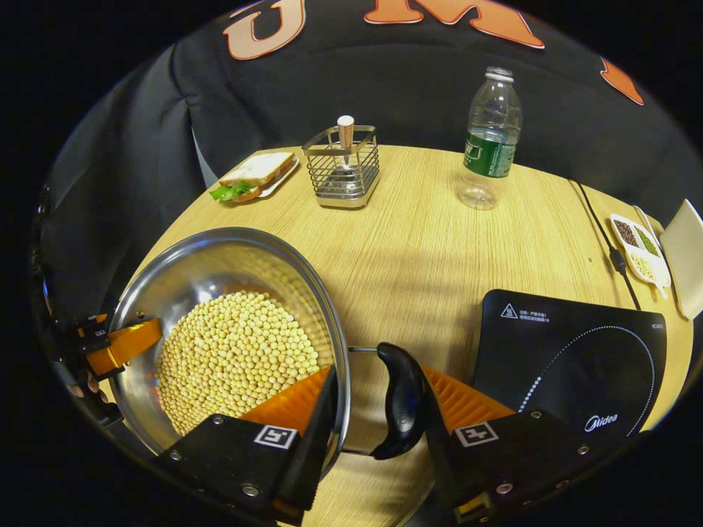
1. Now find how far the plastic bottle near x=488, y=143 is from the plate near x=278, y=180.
The distance from the plate near x=278, y=180 to the plastic bottle near x=488, y=143 is 0.318 m.
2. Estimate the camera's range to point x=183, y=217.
The range from the camera to point x=183, y=217 is 0.375 m.
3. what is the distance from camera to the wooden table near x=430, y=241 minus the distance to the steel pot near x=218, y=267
Behind the steel pot near x=218, y=267, at a greater camera distance, sits the wooden table near x=430, y=241, by 0.033 m.
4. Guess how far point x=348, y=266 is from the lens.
Relative to the camera, point x=348, y=266 sits at a depth of 0.240 m.
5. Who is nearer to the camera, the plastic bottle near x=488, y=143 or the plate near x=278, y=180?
Between the plastic bottle near x=488, y=143 and the plate near x=278, y=180, the one more in the foreground is the plastic bottle.
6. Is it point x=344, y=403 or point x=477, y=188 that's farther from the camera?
Ranking point x=344, y=403 and point x=477, y=188 by depth, the farther comes out as point x=477, y=188.
